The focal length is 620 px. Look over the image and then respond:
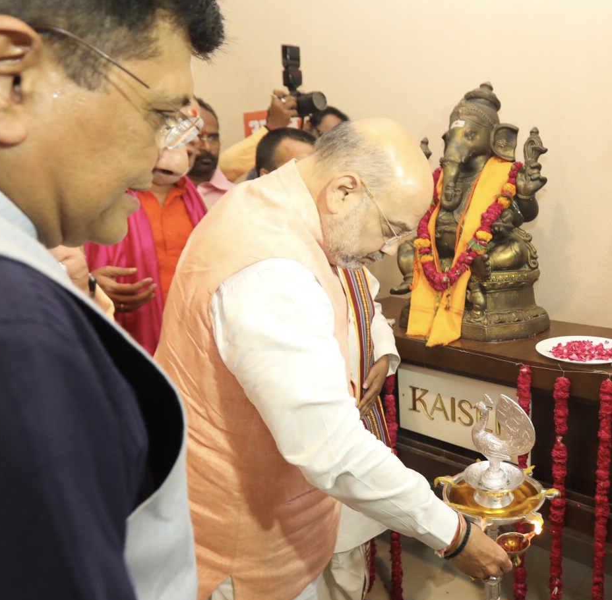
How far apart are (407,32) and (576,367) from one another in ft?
5.11

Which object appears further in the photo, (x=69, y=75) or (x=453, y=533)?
(x=453, y=533)

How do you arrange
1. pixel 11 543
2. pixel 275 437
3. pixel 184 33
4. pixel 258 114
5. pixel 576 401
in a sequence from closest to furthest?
pixel 11 543 < pixel 184 33 < pixel 275 437 < pixel 576 401 < pixel 258 114

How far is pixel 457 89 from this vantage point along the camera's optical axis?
238 cm

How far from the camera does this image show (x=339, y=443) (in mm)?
1079

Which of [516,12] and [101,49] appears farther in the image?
[516,12]

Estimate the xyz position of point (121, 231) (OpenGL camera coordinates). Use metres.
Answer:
(-0.18, 0.07, -0.61)

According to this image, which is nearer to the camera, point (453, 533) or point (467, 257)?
point (453, 533)

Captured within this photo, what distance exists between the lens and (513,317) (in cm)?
192

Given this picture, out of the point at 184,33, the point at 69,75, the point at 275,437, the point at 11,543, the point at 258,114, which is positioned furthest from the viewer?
the point at 258,114

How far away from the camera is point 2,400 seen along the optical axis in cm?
30

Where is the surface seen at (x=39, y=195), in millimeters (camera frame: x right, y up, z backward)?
(-202, 80, -475)

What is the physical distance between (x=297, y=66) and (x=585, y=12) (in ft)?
3.58

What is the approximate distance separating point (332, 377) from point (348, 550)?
1012mm

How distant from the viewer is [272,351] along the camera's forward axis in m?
1.08

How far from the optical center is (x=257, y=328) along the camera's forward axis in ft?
3.56

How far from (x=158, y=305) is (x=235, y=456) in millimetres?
1082

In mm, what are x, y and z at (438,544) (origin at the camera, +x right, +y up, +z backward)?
(252, -464, -1159)

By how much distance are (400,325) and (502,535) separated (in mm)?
954

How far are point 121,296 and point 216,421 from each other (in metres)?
0.80

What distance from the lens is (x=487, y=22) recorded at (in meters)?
2.24

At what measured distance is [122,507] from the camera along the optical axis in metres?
0.36

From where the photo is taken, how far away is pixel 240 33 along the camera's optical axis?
3.28 m
